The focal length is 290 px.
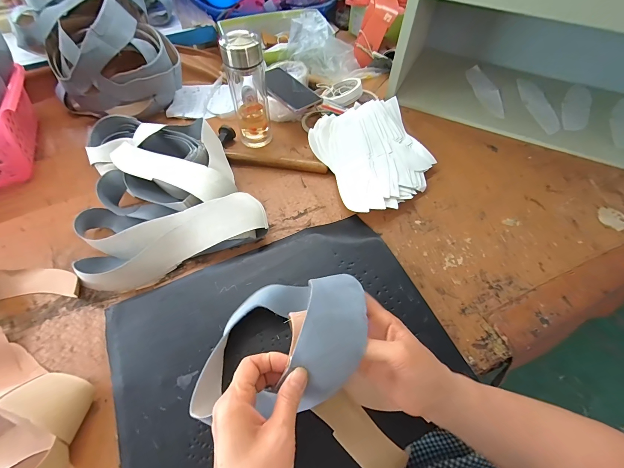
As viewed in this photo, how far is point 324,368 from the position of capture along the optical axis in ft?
0.88

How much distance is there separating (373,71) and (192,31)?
48.4 centimetres

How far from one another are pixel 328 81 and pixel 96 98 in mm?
533

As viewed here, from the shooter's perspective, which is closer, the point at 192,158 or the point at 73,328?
the point at 73,328

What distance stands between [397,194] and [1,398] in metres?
0.59

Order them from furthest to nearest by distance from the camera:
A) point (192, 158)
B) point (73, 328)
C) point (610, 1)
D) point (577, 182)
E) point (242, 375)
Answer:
point (610, 1) > point (577, 182) > point (192, 158) > point (73, 328) > point (242, 375)

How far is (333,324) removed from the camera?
279mm

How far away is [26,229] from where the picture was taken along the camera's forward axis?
1.623 ft

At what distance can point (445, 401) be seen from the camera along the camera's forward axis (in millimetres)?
283

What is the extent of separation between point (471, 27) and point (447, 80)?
14.2cm

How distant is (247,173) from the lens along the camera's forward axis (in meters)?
0.59

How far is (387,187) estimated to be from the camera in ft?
1.74

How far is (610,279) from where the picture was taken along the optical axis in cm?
45.1

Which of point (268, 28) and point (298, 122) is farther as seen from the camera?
point (268, 28)

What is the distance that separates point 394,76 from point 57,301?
76.3 cm

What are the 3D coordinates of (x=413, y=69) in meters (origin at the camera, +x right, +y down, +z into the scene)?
(0.317, -0.514, 0.909)

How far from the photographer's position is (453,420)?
0.29 meters

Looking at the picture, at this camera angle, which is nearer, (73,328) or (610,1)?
(73,328)

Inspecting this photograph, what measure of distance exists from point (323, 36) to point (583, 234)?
64.3cm

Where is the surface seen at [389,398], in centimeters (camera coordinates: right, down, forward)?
(8.2, 17.5, 31.0)

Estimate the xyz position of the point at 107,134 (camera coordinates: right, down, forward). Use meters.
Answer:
(-0.395, -0.191, 0.560)

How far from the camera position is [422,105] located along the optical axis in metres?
0.92

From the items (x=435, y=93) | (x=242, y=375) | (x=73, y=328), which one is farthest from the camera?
(x=435, y=93)
